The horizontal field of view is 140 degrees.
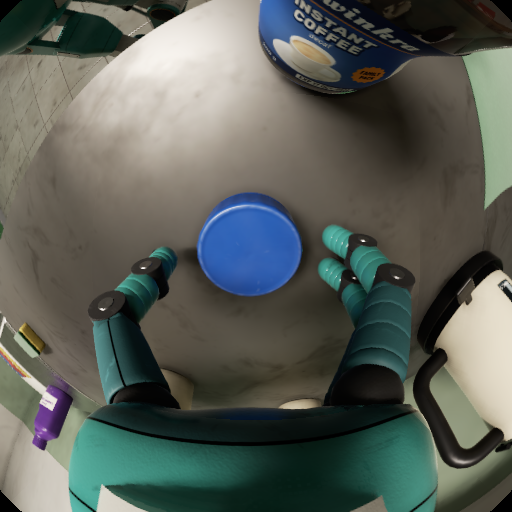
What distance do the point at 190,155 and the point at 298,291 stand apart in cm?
13.2

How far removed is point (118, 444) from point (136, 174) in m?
0.146

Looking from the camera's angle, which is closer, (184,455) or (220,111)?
(184,455)

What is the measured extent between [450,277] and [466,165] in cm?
13.2

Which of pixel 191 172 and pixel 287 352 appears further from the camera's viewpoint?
pixel 287 352

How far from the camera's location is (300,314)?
0.184 m

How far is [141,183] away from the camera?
0.406 feet

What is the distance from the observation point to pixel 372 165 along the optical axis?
12.1cm

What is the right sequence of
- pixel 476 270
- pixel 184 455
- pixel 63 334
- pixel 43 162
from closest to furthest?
pixel 184 455
pixel 43 162
pixel 476 270
pixel 63 334

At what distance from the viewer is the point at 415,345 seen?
236 millimetres

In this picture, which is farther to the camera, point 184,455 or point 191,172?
point 191,172

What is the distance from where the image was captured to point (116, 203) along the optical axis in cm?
12.9

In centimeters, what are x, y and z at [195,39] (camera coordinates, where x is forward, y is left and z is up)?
(7.7, 3.8, 13.7)

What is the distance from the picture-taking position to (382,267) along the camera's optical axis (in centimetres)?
7.4

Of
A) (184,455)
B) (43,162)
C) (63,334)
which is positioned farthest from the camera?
(63,334)

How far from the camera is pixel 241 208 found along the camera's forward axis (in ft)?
0.359

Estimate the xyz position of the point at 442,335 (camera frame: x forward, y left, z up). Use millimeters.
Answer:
(171, -229, -98)

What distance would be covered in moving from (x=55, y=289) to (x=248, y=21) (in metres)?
0.321

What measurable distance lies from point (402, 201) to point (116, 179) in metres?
0.216

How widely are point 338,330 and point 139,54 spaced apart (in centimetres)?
29.6

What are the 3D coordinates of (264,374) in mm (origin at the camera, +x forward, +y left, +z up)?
(237, -11, -151)

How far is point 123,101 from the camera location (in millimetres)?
94

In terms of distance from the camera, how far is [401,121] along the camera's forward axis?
0.103 m
